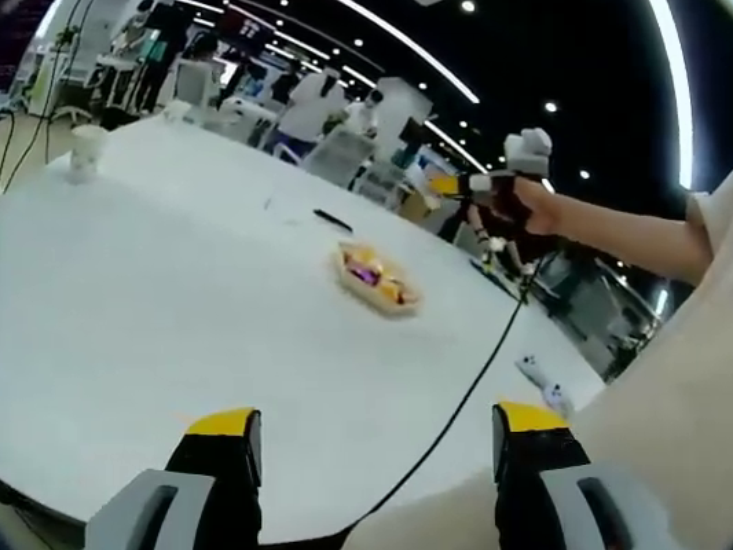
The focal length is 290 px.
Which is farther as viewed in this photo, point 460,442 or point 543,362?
point 543,362

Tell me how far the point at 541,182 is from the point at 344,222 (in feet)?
1.95

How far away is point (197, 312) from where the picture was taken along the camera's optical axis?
0.937 ft

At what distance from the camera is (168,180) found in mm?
466

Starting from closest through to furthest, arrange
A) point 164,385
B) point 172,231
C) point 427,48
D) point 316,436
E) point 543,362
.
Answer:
point 164,385 → point 316,436 → point 172,231 → point 543,362 → point 427,48

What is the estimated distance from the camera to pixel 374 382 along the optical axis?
0.36 meters

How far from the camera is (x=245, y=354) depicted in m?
0.28

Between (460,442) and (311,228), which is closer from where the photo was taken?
(460,442)

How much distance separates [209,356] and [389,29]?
13.978ft

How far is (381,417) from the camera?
1.033ft

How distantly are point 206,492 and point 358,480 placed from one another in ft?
0.75

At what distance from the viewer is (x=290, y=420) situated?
0.821ft

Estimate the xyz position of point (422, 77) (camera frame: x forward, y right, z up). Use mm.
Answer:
(4747, 1101, 3915)

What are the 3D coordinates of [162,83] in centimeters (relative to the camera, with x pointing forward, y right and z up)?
(267.4, -289.4, 269.7)

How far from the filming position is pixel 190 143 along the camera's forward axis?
703 millimetres

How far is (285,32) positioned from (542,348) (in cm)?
651.8

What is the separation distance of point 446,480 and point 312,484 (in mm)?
166

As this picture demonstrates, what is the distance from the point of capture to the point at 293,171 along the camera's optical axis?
105.2cm

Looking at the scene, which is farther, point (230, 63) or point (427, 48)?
point (427, 48)

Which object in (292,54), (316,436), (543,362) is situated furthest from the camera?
(292,54)

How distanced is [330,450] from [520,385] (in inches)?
21.25

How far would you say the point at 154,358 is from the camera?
21.0 centimetres

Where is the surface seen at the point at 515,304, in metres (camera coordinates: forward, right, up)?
(1.344, 0.755, -0.151)
